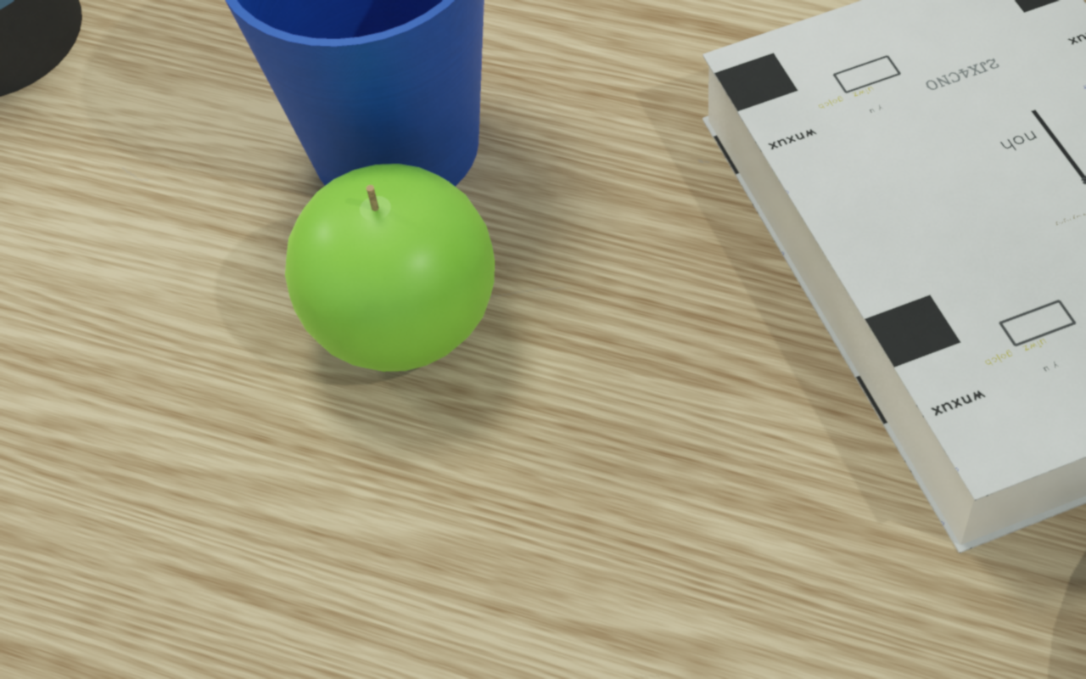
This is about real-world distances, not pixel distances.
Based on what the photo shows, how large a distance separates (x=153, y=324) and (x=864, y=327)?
247mm

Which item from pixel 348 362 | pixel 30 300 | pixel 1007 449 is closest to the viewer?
pixel 1007 449

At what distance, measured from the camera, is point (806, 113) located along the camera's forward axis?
571mm

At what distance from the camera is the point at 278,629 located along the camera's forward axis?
516mm

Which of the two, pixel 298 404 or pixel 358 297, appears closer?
pixel 358 297

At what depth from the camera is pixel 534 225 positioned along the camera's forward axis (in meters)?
0.598

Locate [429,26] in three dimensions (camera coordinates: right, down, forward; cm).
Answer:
(-3.6, -9.9, 52.2)

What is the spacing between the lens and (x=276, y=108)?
63.9 centimetres

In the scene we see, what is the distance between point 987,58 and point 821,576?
19.7cm

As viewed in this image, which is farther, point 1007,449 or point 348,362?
point 348,362

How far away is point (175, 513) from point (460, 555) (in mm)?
96

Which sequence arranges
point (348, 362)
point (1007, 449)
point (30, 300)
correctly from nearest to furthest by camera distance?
point (1007, 449), point (348, 362), point (30, 300)

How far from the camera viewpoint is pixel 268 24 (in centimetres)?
57.8

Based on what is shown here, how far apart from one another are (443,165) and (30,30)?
17.9cm

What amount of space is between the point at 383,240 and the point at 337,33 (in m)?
0.126

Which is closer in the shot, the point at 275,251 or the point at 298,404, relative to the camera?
the point at 298,404

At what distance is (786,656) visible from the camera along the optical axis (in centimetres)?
49.9

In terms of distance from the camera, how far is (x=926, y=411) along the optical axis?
502 millimetres

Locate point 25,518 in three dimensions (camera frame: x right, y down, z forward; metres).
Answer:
(-0.171, 0.059, 0.546)

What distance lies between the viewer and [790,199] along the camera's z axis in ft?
1.828

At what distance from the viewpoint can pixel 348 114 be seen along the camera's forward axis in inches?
21.66

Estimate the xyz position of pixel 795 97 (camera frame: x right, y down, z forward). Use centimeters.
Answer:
(8.8, -8.4, 57.6)

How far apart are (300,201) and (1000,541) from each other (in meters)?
0.276
